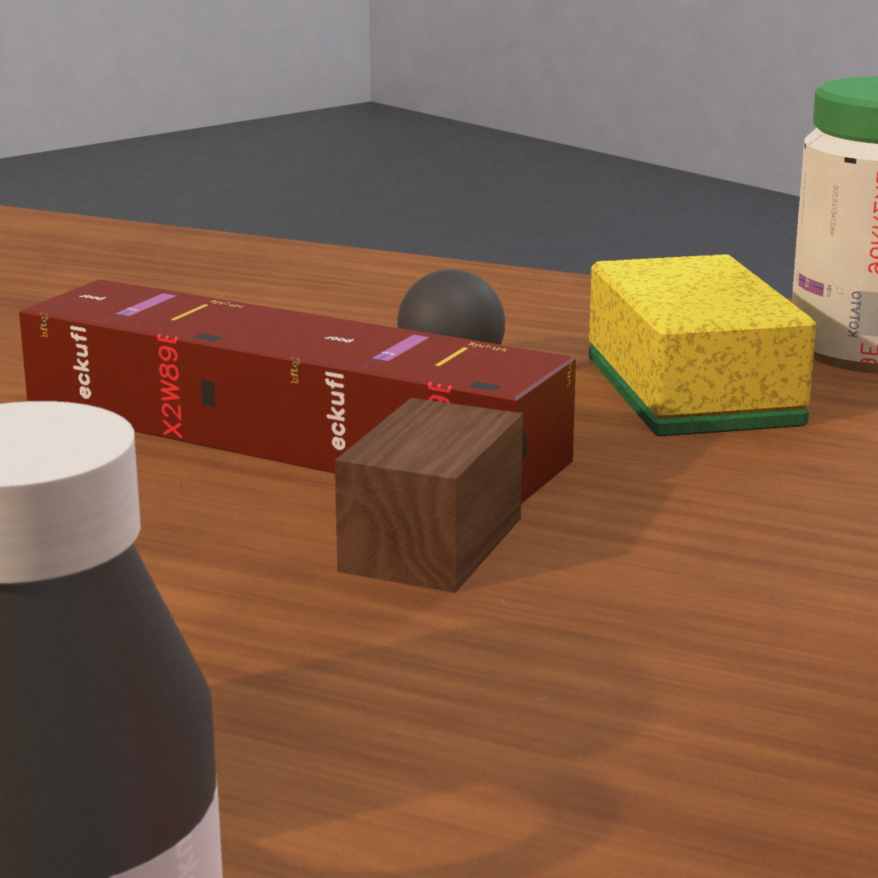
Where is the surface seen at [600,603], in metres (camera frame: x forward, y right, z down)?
(0.471, 0.044, 0.045)

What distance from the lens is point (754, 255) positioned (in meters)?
3.14

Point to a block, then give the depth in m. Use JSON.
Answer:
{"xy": [428, 493], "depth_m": 0.469}

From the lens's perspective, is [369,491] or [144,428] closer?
[369,491]

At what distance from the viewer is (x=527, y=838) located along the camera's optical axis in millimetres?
369

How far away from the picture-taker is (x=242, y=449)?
0.57m

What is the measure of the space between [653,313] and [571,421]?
0.186ft

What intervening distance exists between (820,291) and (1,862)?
0.48 m

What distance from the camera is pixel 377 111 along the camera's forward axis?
441.1 centimetres

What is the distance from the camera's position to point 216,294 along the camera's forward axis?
2.436 feet

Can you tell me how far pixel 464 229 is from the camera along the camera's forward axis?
3311mm

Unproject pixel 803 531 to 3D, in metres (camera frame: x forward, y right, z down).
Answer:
(0.515, 0.108, 0.027)

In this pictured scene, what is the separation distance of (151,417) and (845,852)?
0.987 feet

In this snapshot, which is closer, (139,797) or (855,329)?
(139,797)

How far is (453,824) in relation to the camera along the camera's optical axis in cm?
37.4

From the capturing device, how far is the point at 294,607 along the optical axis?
469mm

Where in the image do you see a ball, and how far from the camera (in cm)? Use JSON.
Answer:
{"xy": [453, 307], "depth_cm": 61.9}

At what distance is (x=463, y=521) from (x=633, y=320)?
6.02 inches

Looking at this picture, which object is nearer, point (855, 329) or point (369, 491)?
point (369, 491)
